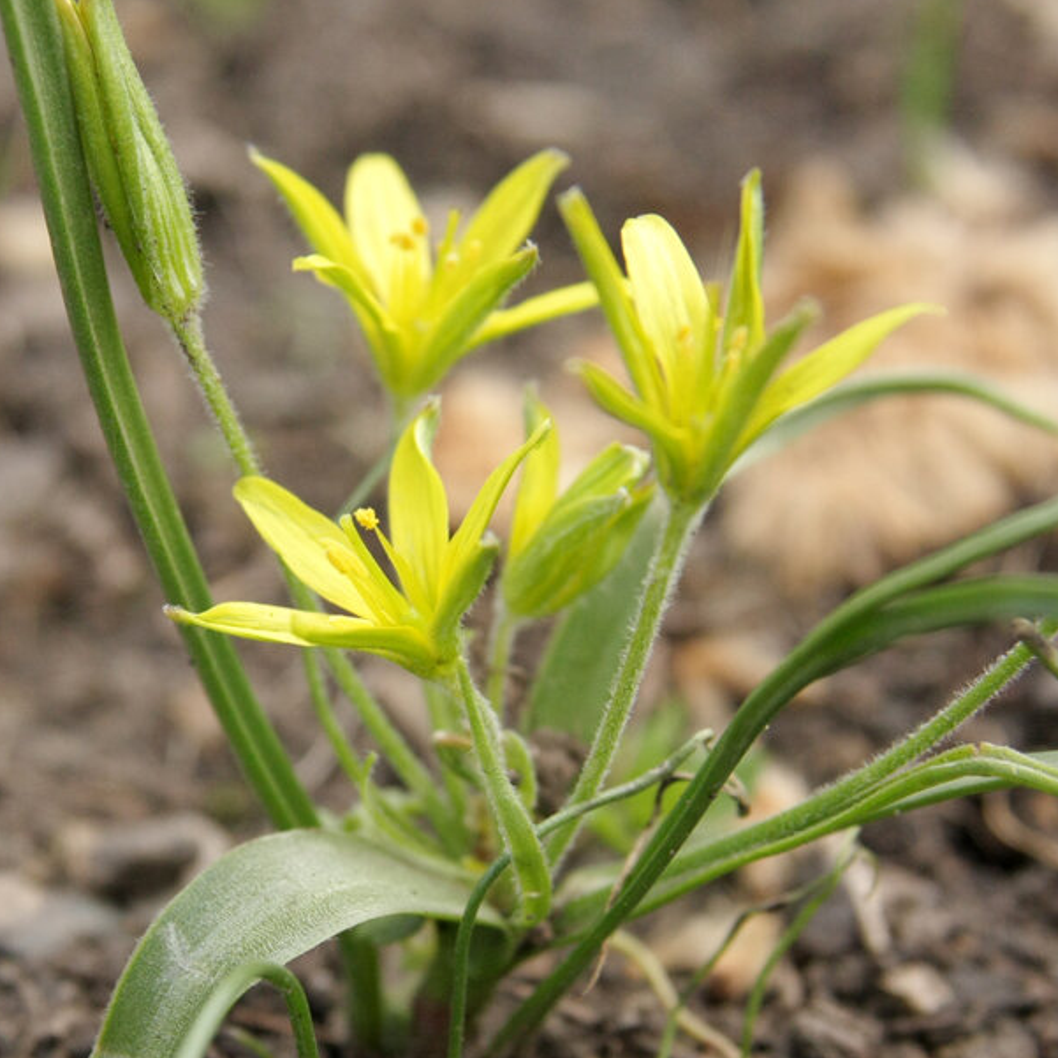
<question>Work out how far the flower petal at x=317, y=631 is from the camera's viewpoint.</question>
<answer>Depth: 11.6cm.</answer>
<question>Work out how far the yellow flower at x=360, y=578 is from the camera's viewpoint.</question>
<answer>Depth: 12.1cm.</answer>
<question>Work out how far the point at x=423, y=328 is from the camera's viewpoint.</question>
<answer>Depth: 13.4cm.</answer>
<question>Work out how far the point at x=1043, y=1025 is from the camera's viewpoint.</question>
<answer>Depth: 15.9cm.</answer>
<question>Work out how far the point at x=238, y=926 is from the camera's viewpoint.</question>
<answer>Depth: 12.2cm.</answer>
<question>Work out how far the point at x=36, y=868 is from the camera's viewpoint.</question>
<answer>Depth: 17.9cm.</answer>
